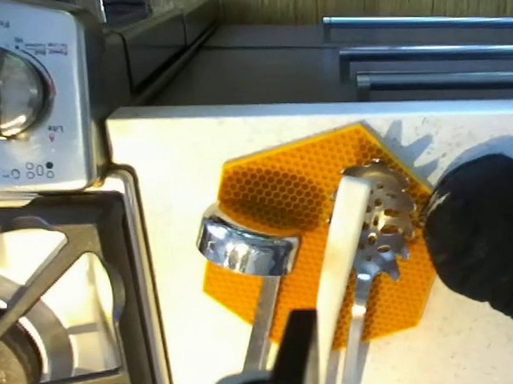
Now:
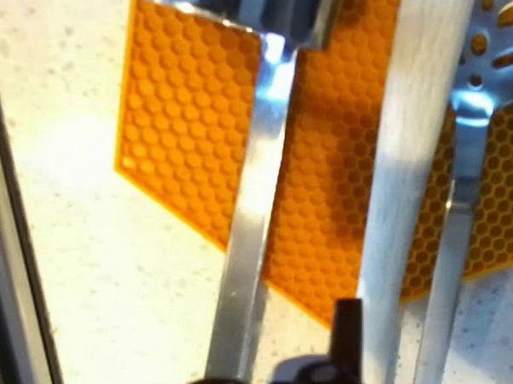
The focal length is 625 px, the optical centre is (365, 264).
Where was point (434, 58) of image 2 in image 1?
[339, 268]
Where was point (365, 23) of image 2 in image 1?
[318, 230]
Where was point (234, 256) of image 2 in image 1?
[255, 328]
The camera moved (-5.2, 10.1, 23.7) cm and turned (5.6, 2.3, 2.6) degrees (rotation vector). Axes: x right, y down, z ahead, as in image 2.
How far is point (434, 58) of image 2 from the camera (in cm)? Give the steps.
Match in image 1: (339, 268)
Lens distortion: small
With the camera's turn undone = (339, 268) rotated by (-5.6, -2.3, -2.6) degrees = (315, 331)
Parallax in y = 331 − 58 = 273 px
Pixels from centre = 331 − 264 = 67 px
Depth = (focal length × move down − pixels from centre × move ahead) / parallax = (625 × 10.1 − 67 × 23.7) / 273 = (6312.5 − 1587.9) / 273 = 4724.6 / 273 = 17.3 cm
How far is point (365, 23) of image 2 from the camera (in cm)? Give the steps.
Match in image 1: (318, 230)
Lens distortion: small
With the camera's turn undone = (318, 230) rotated by (-5.6, -2.3, -2.6) degrees = (293, 294)
Parallax in y = 294 − 23 = 271 px
Pixels from centre = 294 − 264 = 30 px
Depth = (focal length × move down − pixels from centre × move ahead) / parallax = (625 × 10.1 − 30 × 23.7) / 271 = (6312.5 − 711) / 271 = 5601.5 / 271 = 20.7 cm
